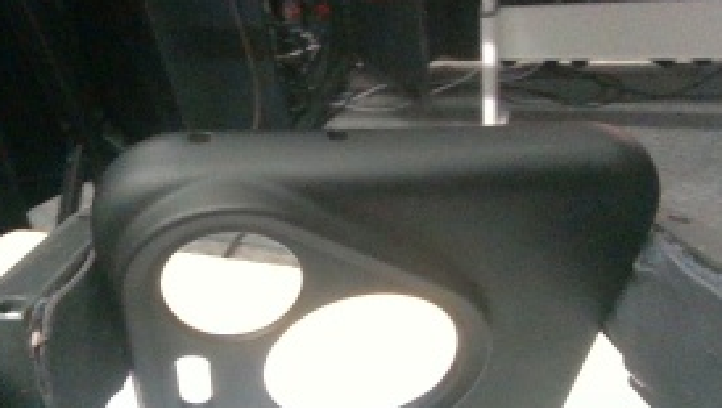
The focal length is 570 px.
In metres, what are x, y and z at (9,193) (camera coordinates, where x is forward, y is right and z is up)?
(1.350, -0.874, 0.026)

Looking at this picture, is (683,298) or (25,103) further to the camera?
(25,103)

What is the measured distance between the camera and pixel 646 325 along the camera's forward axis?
0.088 m

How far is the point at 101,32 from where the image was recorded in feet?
4.493

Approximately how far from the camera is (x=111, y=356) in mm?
82

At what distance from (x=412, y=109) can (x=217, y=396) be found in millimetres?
1915

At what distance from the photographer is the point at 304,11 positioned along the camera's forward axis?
1.934m

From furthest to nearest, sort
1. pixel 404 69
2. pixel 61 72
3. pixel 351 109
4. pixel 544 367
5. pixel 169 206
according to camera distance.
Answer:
pixel 351 109 → pixel 404 69 → pixel 61 72 → pixel 544 367 → pixel 169 206

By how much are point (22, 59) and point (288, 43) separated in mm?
772

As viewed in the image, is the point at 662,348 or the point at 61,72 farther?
the point at 61,72

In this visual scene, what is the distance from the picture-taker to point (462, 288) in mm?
84

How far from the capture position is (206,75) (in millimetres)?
1516

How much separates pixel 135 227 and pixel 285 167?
0.068 ft

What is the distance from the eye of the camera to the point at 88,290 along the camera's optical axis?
0.075 metres

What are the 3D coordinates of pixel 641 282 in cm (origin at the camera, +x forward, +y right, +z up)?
(8.8, 4.1, -1.2)

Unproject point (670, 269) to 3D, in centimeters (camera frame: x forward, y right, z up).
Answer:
(8.3, 4.3, -0.9)

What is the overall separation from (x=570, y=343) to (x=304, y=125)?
1.801 m

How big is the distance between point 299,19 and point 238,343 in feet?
6.337

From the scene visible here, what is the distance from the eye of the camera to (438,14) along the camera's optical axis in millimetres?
1973

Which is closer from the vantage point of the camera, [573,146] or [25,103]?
[573,146]

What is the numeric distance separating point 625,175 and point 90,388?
79 millimetres

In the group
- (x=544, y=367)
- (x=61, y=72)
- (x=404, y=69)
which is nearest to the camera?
(x=544, y=367)

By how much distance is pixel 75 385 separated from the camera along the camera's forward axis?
0.238 ft
